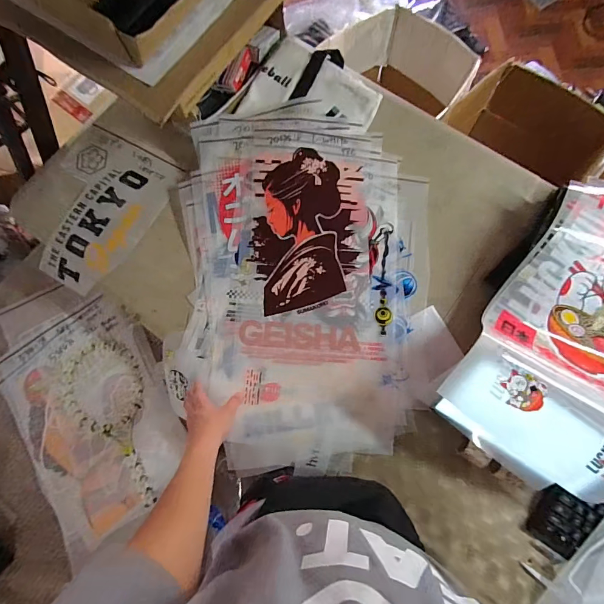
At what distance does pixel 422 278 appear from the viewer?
0.71 metres

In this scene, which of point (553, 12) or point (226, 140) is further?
point (553, 12)

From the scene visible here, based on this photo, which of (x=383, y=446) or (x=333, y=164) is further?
(x=333, y=164)

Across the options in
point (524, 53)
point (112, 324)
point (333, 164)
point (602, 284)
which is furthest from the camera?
point (524, 53)

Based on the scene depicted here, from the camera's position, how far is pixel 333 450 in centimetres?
64.2

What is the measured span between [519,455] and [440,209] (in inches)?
18.81

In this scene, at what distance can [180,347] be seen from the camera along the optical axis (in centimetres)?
70.5

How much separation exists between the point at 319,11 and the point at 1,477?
2102 mm

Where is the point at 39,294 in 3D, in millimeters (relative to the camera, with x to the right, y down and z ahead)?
(-637, -18, 861)

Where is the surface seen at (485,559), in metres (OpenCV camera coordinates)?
(0.311, 0.437, 0.602)

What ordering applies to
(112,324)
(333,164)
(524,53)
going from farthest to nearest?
(524,53) → (112,324) → (333,164)

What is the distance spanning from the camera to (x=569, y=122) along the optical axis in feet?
4.01

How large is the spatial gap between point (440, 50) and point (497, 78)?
30.4cm

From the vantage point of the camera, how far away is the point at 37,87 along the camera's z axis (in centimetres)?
80.0

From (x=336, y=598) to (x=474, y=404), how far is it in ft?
1.12

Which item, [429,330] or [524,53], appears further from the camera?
[524,53]

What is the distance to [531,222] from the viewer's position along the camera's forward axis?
0.74 meters

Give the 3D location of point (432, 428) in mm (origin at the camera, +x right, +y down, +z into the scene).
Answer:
(239, 231, 648)

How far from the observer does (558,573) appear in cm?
58.6

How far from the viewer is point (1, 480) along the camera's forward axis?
76.3 cm

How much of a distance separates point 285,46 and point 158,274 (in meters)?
0.55

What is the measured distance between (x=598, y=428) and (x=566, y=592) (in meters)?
0.30

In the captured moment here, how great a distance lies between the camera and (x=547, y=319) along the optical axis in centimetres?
62.5
